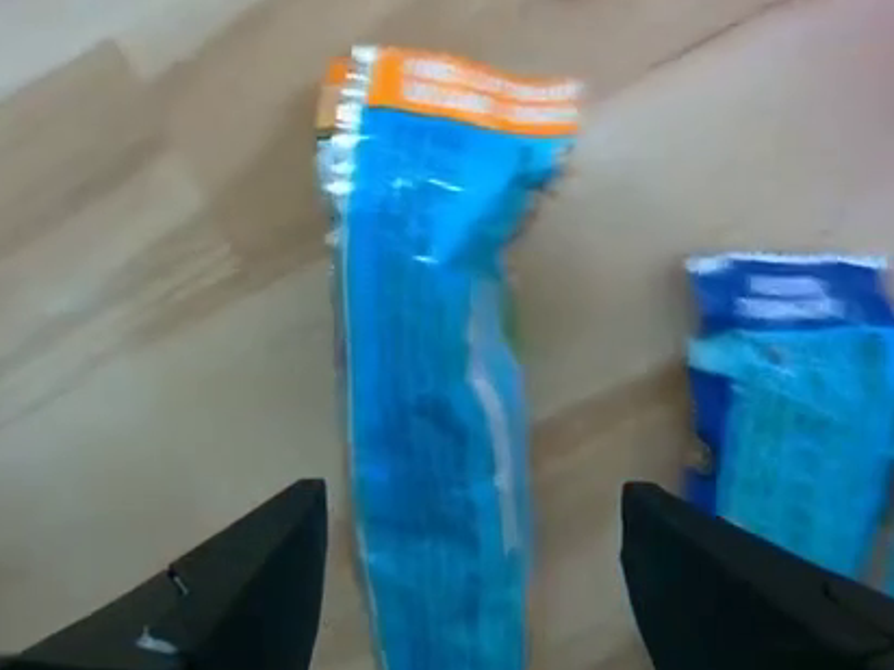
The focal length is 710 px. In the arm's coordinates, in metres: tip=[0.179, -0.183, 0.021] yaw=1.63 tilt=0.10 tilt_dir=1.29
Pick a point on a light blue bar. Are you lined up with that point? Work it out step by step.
Light blue bar: pixel (437, 404)
Spot straight below the gripper: (474, 511)
Offset right in the image ≈ -0.007 m
Offset up in the image ≈ 0.019 m
Image right, in the arm's axes = (cos(yaw), sin(yaw)) = (cos(1.63), sin(1.63)) = (-0.059, 0.998)
Image up, in the arm's axes = (-sin(yaw), cos(yaw)) = (-0.998, -0.059)
Move = offset right × image right + offset up × image up = -0.007 × (-0.059, 0.998) + 0.019 × (-0.998, -0.059) = (-0.019, -0.008) m
New position = tip + move = (0.179, -0.183) + (-0.019, -0.008) = (0.160, -0.191) m
Length of the move = √((-0.019)² + (-0.008)²) = 0.021 m
Lined up (within 0.02 m)? 0.021 ≥ 0.02, so no
